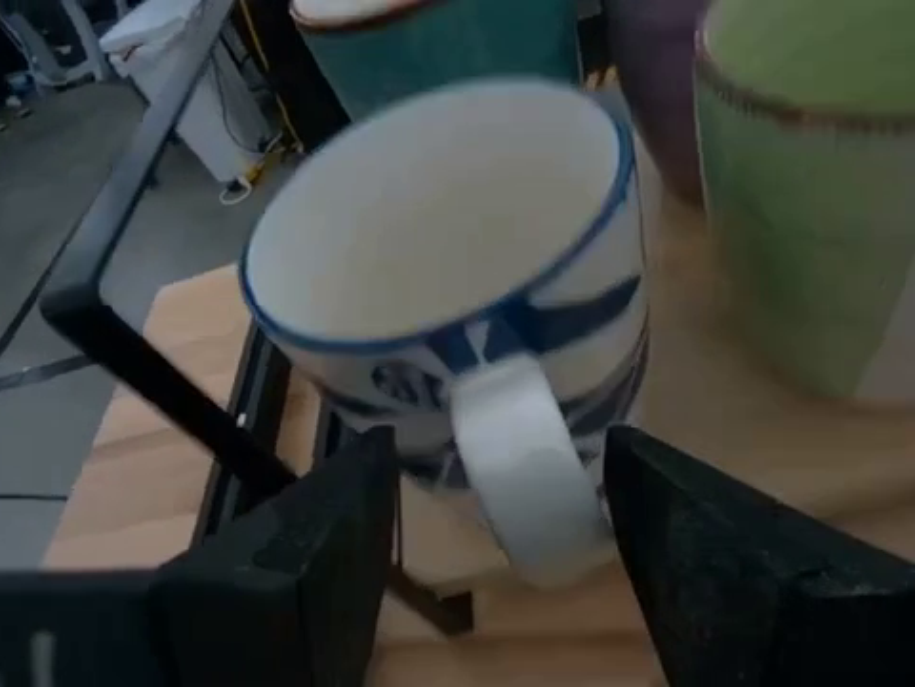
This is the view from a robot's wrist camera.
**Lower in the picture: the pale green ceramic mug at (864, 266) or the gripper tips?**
the gripper tips

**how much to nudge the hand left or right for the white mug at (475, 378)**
0.6 cm left

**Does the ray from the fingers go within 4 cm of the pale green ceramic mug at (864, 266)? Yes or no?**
no

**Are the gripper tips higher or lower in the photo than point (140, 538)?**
higher

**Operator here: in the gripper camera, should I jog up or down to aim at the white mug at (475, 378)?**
up

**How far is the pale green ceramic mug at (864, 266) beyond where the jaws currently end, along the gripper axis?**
2.2 cm

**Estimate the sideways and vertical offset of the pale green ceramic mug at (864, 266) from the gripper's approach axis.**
7.0 cm right / 3.0 cm up

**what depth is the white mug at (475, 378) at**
10.3 cm

